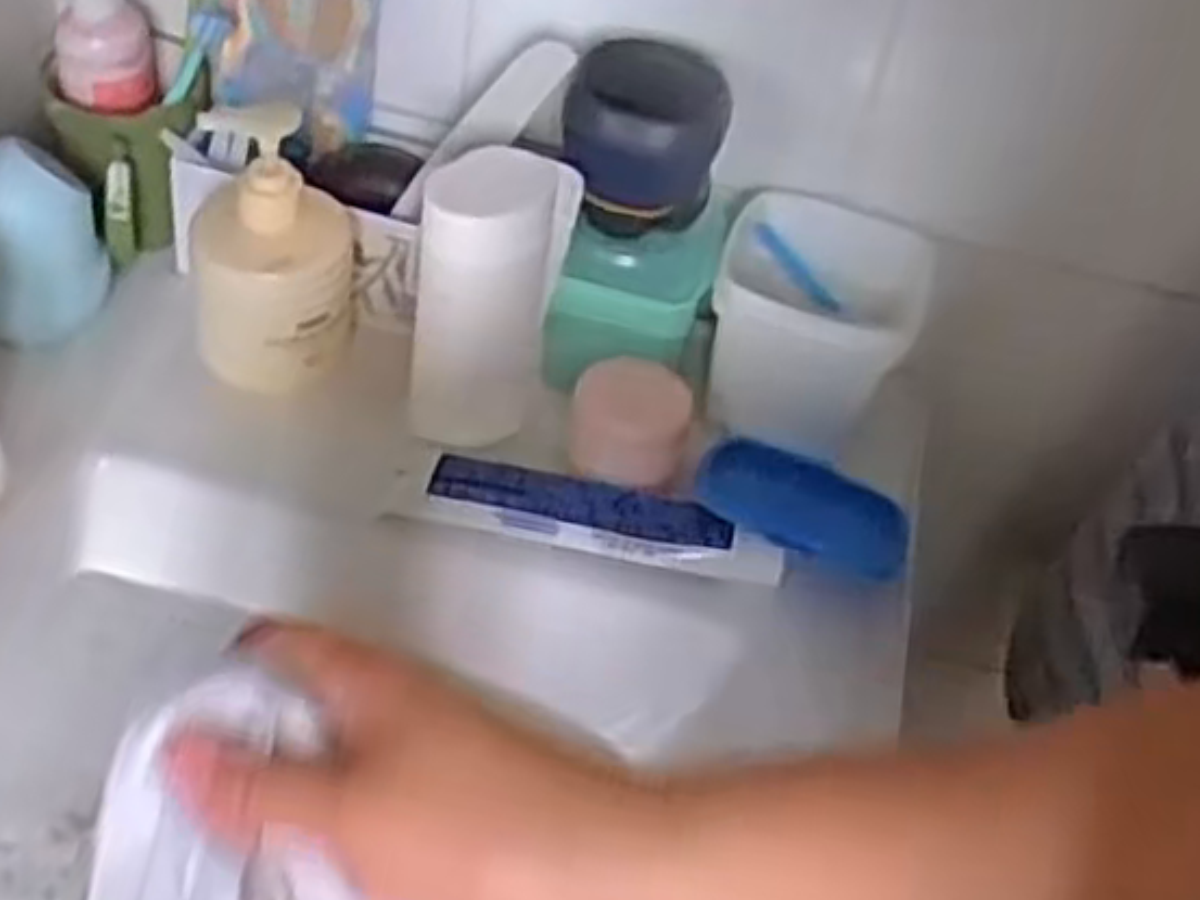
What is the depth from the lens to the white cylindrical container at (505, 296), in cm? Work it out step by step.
Edge pixels: (512, 147), (444, 448)
True size parallel to the image plane: about 14.3 cm
Size in the image = sqrt((512 - 444)^2 + (448 - 147)^2) = 309 px
Focal length: about 1440 px
Distance from the camera = focal length * true size / size in the image = 1440 * 14.3 / 309 = 66.6 cm
